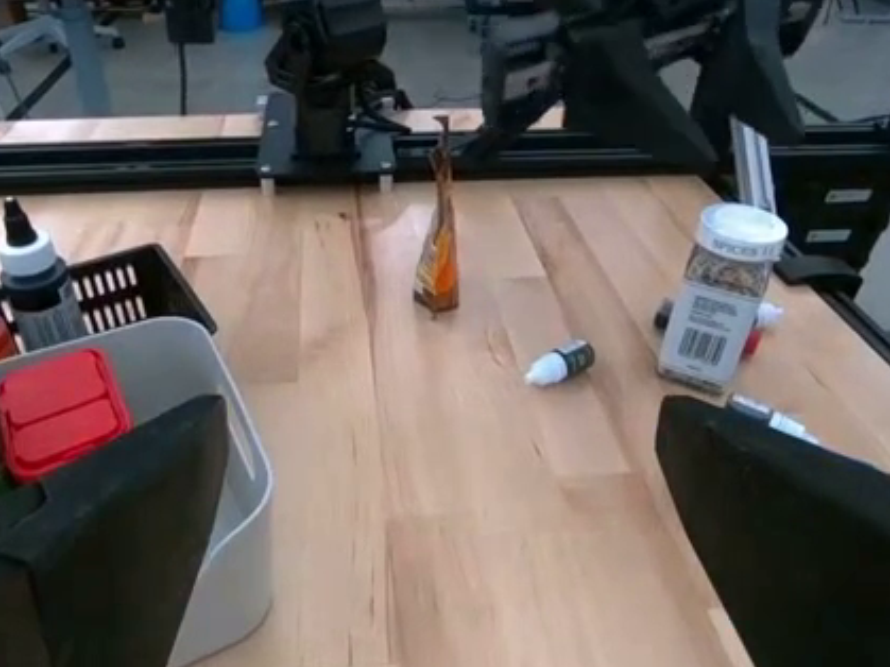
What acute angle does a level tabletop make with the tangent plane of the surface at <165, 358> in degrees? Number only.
89

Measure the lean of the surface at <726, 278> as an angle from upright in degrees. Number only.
2

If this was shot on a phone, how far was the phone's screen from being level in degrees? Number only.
52

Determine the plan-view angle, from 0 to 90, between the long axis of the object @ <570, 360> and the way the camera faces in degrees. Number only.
53

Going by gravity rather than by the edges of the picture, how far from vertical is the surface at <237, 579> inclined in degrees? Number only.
5

